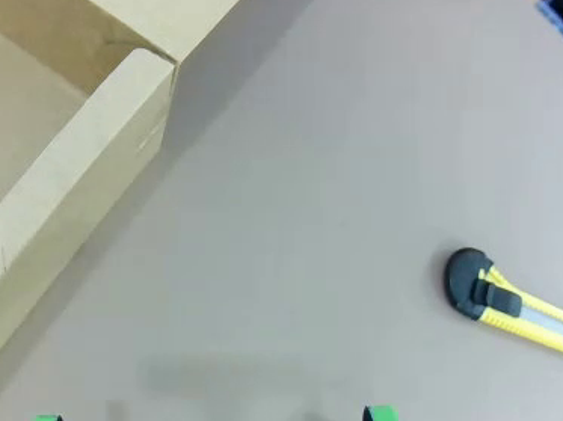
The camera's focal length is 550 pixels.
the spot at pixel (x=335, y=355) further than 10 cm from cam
yep
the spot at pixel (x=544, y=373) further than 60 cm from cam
nope
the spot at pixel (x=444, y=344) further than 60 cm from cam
nope
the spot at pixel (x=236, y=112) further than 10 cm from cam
yep
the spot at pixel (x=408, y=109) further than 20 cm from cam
yep
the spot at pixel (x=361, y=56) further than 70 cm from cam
nope
